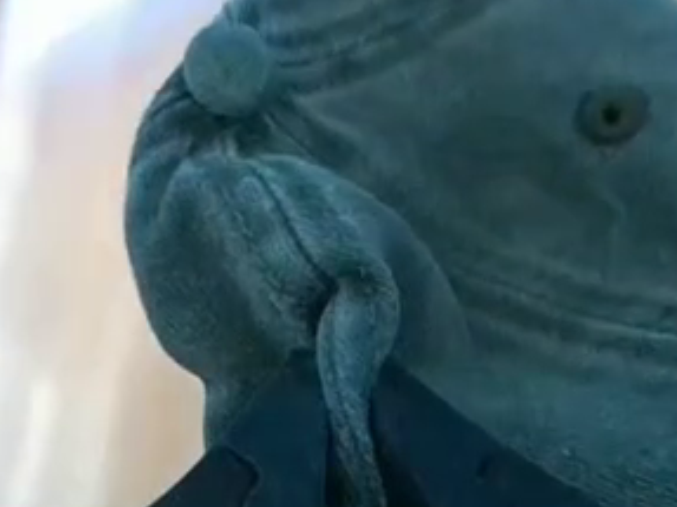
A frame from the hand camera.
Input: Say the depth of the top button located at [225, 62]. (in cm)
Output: Approximately 12.5 centimetres.
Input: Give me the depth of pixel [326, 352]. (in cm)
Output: The depth is 9.8 centimetres.
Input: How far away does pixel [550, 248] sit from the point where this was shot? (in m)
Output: Depth: 0.133 metres.
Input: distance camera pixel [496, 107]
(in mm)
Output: Roughly 137 millimetres from the viewpoint.
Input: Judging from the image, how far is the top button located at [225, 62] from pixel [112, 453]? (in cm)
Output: About 19.5 centimetres, straight-line.
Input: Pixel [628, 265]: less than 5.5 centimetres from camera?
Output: No
